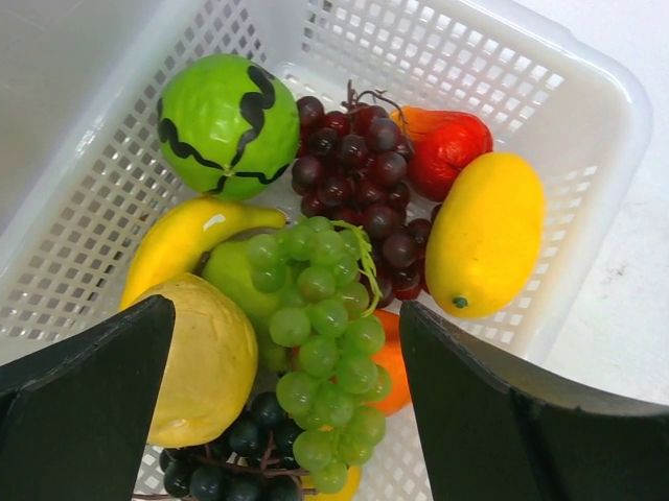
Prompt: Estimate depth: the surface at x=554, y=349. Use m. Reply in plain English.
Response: About 0.335 m from the camera.

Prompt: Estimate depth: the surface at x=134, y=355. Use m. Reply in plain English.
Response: About 0.113 m from the camera.

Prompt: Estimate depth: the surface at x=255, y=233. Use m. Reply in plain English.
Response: About 0.294 m from the camera.

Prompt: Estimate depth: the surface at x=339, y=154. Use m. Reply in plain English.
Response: About 0.273 m from the camera.

